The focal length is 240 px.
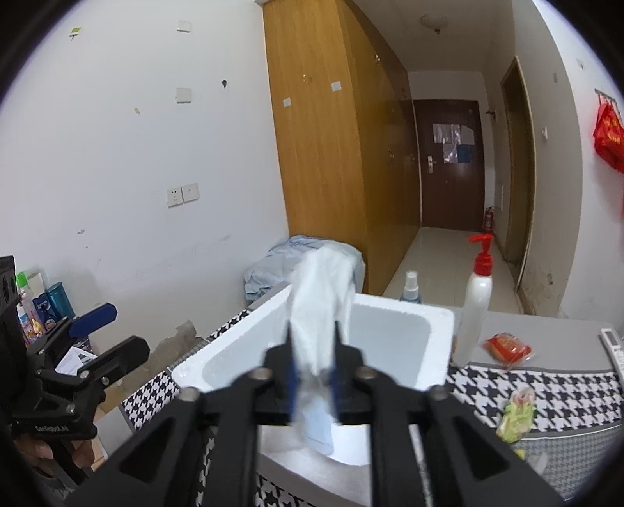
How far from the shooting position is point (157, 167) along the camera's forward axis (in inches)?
33.38

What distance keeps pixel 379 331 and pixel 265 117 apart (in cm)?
156.1

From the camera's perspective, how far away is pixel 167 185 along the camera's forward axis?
913mm

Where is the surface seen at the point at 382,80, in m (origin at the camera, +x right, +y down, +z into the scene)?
(0.598, -1.584, 1.523)

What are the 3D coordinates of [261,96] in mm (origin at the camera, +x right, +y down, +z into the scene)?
(-332, -1110, 1259)

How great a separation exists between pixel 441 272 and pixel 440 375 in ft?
7.543

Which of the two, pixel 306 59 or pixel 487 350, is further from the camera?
pixel 306 59

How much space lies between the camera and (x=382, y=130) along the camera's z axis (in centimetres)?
152.1

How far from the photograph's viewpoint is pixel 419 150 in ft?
10.045

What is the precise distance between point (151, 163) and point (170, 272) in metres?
0.520

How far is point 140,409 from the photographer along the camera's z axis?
262 millimetres

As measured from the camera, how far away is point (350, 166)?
4.201 ft

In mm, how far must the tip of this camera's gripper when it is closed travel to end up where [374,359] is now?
136

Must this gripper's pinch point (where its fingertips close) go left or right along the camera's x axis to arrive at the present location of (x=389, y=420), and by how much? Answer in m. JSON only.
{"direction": "right", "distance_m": 0.020}

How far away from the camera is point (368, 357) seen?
0.776ft

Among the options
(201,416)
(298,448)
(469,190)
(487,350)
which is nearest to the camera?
(201,416)

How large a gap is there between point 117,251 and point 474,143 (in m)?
4.020

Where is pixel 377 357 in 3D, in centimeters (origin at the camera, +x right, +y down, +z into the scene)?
(6.8, 9.6, 23.0)

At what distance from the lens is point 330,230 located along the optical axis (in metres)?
1.528

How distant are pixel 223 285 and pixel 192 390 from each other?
1294mm

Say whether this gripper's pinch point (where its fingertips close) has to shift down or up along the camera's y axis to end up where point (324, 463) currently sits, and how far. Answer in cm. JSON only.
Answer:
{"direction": "down", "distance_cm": 6.0}

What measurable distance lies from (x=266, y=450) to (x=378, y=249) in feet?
5.387

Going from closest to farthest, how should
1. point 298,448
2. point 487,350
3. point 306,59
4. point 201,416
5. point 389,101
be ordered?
point 201,416
point 298,448
point 487,350
point 306,59
point 389,101

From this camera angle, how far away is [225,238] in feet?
4.107

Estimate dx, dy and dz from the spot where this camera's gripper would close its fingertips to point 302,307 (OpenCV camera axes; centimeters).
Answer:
(-0.6, -1.7, -1.8)

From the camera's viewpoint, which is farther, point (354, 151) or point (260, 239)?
point (260, 239)
